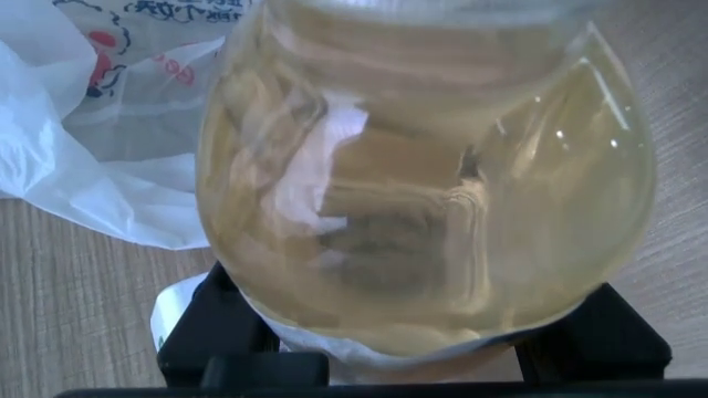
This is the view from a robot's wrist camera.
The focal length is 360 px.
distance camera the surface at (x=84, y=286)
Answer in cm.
~19.7cm.

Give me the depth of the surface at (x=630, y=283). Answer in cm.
~32.7cm.

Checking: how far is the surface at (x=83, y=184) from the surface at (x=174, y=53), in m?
~0.155m.

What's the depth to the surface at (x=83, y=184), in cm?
~18.6cm.

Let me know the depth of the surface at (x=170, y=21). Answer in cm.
~32.7cm.

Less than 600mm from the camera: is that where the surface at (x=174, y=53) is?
Yes.

